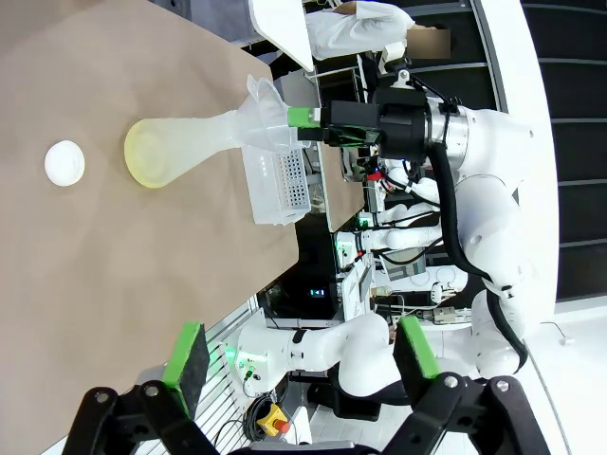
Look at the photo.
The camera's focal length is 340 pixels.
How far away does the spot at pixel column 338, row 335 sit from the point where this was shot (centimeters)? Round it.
About 83cm
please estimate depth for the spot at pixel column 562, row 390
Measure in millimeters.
About 2488mm
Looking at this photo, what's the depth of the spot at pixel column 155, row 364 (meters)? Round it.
About 0.44m
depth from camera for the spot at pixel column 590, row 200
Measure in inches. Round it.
About 142in
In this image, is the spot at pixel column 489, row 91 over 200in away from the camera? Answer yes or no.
No
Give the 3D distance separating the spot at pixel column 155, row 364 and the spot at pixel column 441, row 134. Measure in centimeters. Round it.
About 49cm
